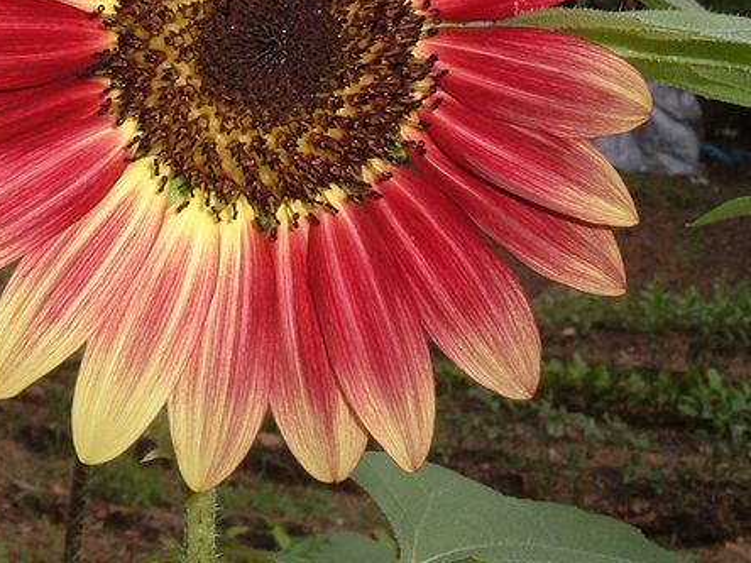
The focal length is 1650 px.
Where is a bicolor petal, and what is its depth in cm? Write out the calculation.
Position in the image: (227, 362)
Endpoints: (200, 487), (254, 227)
Apparent size = sqrt((254 - 200)^2 + (487 - 227)^2) = 266 px
Real size: about 4.5 cm
Distance from the camera = focal length * real size / apparent size = 1650 * 4.5 / 266 = 27.9 cm
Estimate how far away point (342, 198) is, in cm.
31.2
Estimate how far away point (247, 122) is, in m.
0.319
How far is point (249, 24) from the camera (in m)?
0.314
